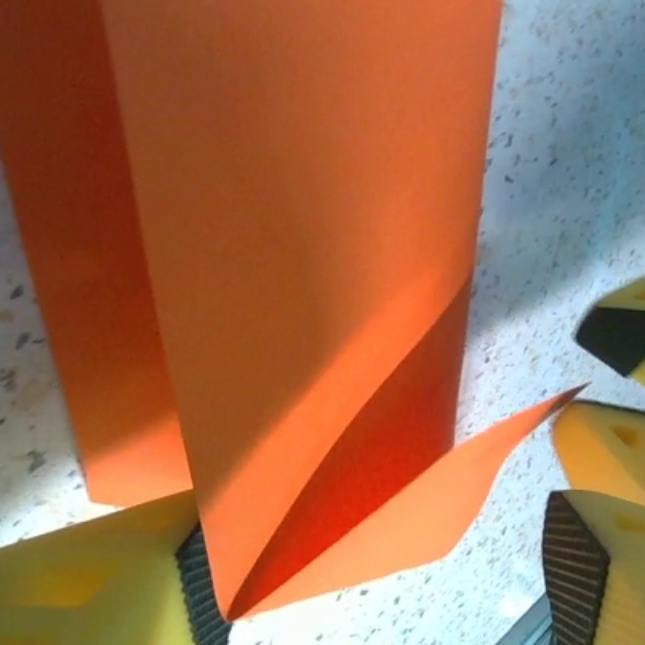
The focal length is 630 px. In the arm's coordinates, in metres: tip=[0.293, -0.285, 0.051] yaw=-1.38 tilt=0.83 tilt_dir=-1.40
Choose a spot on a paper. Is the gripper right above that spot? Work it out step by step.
Paper: at (303, 197)
Where the gripper would land: (259, 420)
Offset right in the picture ≈ 0.016 m
Offset up in the picture ≈ 0.039 m
Picture right, in the arm's axes = (cos(yaw), sin(yaw)) = (cos(-1.38), sin(-1.38)) = (0.190, -0.982)
Picture up, in the arm's axes = (-sin(yaw), cos(yaw)) = (0.982, 0.190)
Move = offset right * picture right + offset up * picture up = 0.016 * (0.190, -0.982) + 0.039 * (0.982, 0.190) = (0.041, -0.008) m
Target = tip + move = (0.293, -0.285) + (0.041, -0.008) = (0.334, -0.293) m
Distance to move = sqrt(0.041^2 + (-0.008)^2) = 0.042 m
Lined up (within 0.02 m)? 0.042 >= 0.02, so no
